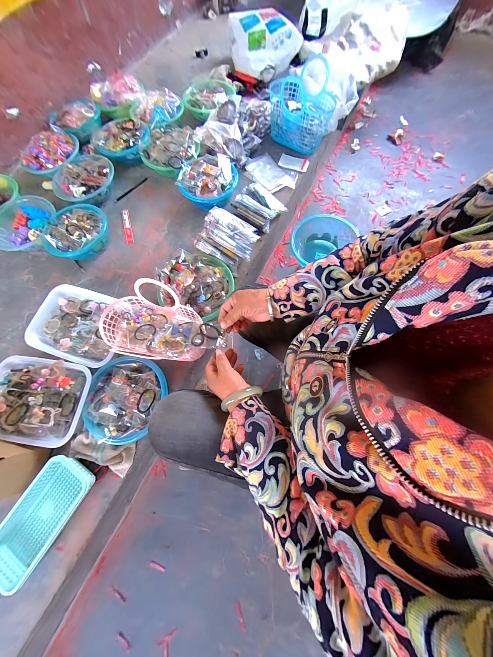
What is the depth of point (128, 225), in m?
0.866
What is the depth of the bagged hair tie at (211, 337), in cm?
45.1
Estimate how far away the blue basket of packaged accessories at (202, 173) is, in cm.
85.8
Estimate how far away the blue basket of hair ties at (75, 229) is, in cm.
80.1
